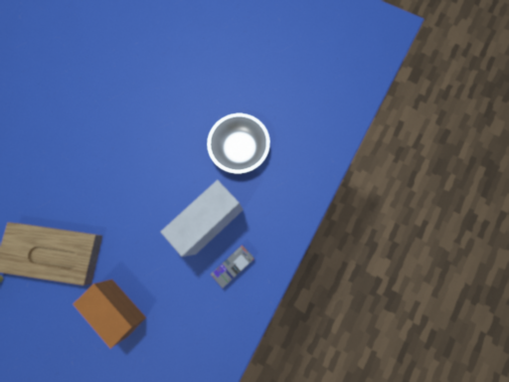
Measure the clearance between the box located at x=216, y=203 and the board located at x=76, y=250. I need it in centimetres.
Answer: Approximately 11.1 centimeters
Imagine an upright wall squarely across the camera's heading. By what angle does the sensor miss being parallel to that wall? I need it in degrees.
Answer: Approximately 79°
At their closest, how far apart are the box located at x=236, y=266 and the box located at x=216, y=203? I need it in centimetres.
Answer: Approximately 3.6 centimeters
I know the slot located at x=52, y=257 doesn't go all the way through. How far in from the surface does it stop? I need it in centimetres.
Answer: Approximately 0.6 centimeters
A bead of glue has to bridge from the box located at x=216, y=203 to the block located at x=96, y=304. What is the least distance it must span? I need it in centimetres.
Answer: Approximately 10.7 centimeters
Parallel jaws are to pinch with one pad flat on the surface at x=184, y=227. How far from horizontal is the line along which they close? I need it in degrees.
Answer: Approximately 90°
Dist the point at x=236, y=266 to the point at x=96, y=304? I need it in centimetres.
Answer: Approximately 18.0 centimeters
